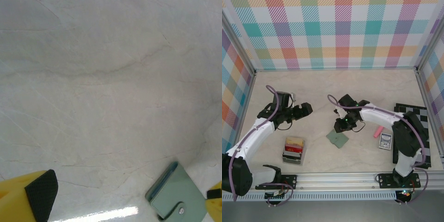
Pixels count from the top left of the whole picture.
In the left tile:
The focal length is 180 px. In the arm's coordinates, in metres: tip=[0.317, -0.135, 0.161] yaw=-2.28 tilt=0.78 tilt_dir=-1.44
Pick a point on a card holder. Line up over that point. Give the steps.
Card holder: at (180, 194)
Where the gripper would land: (71, 151)
Offset right in the picture ≈ 0.164 m
Offset up in the picture ≈ -0.078 m
Picture right, in the arm's axes = (cos(yaw), sin(yaw)) = (cos(-2.28), sin(-2.28)) = (-0.651, -0.759)
Picture up, in the arm's axes = (-sin(yaw), cos(yaw)) = (0.759, -0.651)
Move = offset right × picture right + offset up × picture up = 0.164 × (-0.651, -0.759) + (-0.078) × (0.759, -0.651) = (-0.166, -0.074) m
Goal = tip + move = (0.317, -0.135) + (-0.166, -0.074) = (0.151, -0.209) m
Length of the move = √((-0.166)² + (-0.074)²) = 0.182 m
Lined up to begin with (within 0.02 m)? 0.182 ≥ 0.02, so no
